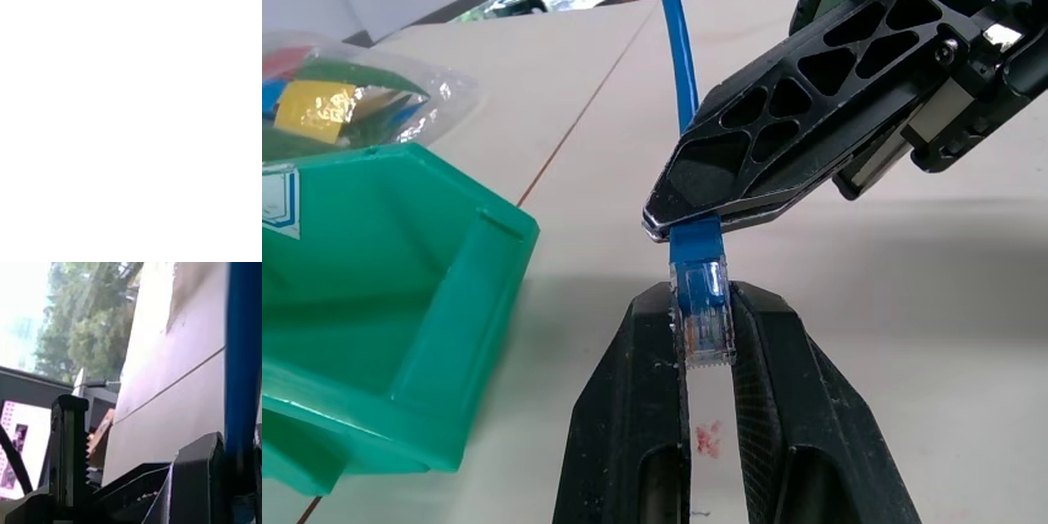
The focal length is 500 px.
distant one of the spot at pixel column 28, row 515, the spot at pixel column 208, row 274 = the spot at pixel column 208, row 274
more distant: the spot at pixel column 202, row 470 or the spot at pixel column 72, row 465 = the spot at pixel column 72, row 465
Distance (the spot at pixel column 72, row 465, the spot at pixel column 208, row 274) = 36.1 cm
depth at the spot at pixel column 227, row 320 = 6.9 cm
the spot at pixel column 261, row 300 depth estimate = 6.6 cm
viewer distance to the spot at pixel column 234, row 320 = 6.8 cm
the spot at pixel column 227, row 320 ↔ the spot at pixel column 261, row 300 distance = 0.6 cm
